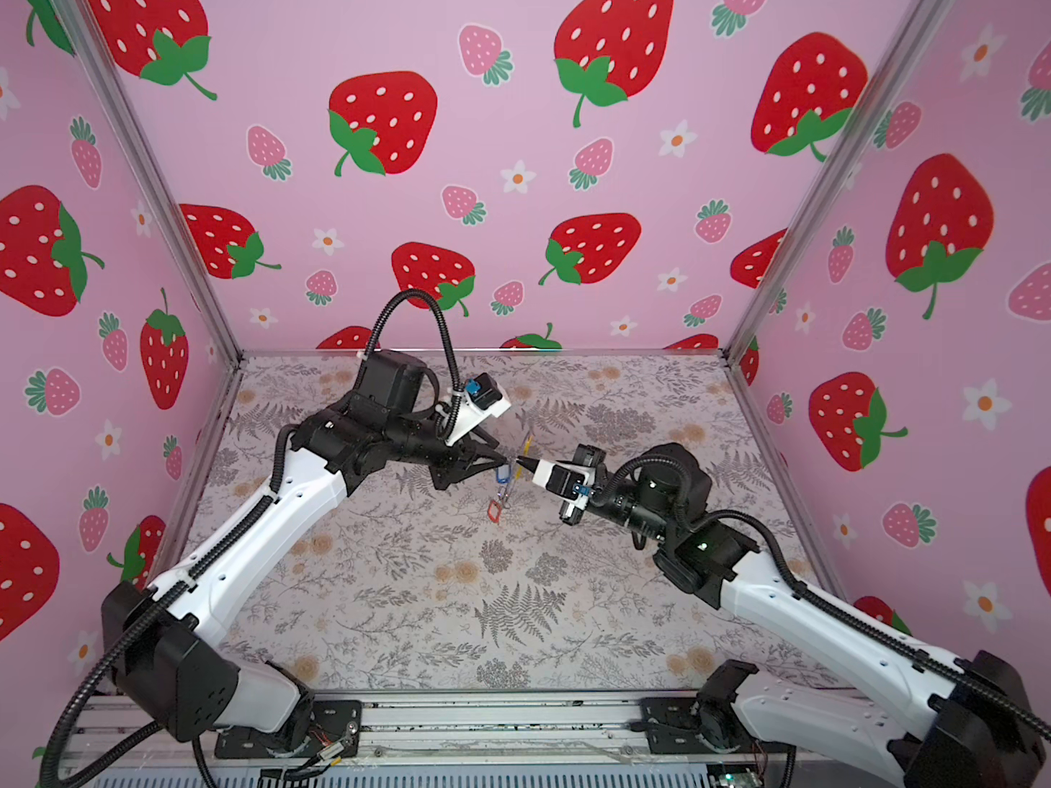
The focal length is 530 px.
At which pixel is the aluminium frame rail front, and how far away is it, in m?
(618, 747), 0.748 m
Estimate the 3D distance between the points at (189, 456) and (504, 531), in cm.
67.5
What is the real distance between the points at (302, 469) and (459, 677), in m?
0.487
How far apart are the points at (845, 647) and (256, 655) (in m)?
0.770
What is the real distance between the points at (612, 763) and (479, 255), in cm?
89.6
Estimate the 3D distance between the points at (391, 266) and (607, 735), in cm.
91.2
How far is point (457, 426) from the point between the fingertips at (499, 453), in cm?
13.1
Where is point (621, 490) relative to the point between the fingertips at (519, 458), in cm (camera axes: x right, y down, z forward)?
11.2, 3.0, -7.9
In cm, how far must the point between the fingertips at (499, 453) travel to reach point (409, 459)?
14.2
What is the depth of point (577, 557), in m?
0.925
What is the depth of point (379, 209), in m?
1.006
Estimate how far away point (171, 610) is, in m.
0.415
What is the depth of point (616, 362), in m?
1.231
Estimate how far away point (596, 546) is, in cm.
93.6
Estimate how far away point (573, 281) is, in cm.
113.4
